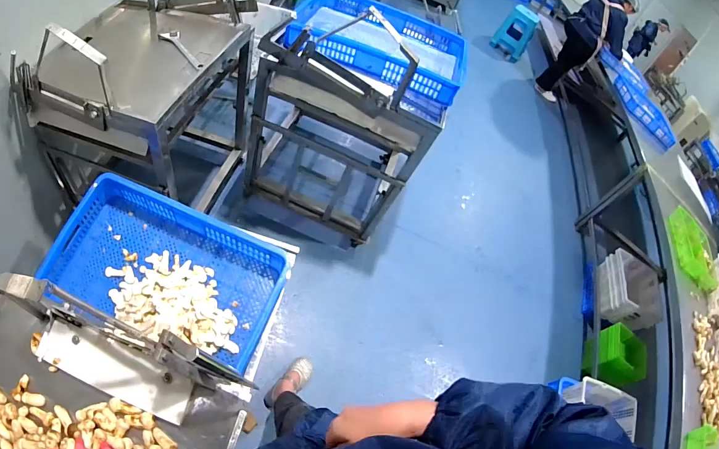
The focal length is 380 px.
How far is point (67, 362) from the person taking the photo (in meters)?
0.485

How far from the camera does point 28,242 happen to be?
96.9 cm

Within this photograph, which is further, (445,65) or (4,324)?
(445,65)

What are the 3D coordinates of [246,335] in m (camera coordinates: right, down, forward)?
(-0.263, 0.260, 0.835)

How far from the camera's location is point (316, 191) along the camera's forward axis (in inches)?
67.74

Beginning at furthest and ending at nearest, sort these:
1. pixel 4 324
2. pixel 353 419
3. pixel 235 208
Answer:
1. pixel 235 208
2. pixel 4 324
3. pixel 353 419

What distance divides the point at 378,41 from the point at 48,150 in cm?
126.2

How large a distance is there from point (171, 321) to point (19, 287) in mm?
413

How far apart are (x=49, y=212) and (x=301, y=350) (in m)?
1.105

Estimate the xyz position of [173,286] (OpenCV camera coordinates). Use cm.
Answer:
(-43.9, 14.3, 81.5)

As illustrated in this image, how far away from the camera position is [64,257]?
29.69 inches

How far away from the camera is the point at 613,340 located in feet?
5.111

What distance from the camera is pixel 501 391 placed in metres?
0.344

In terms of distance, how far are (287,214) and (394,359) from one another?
0.738 m

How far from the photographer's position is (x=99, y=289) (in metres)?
0.767

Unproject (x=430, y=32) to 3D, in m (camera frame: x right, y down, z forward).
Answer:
(0.304, -0.757, 1.346)

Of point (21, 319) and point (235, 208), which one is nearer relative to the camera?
point (21, 319)

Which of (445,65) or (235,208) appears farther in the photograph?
(235,208)

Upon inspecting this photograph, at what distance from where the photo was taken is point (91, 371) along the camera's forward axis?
49.8cm

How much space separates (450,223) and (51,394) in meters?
1.815

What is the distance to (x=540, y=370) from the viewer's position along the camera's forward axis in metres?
1.623

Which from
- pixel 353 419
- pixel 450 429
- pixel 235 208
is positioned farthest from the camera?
pixel 235 208

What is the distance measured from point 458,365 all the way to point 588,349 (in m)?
0.852
